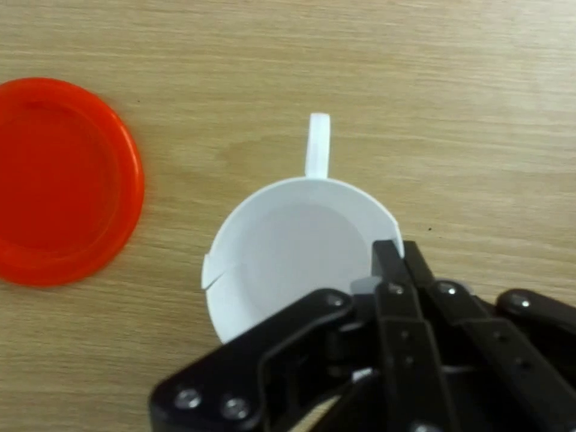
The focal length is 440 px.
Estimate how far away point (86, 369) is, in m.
0.30
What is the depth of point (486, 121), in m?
0.29
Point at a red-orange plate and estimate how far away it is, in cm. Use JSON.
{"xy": [44, 180], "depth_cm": 29.3}
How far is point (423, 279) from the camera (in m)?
0.14
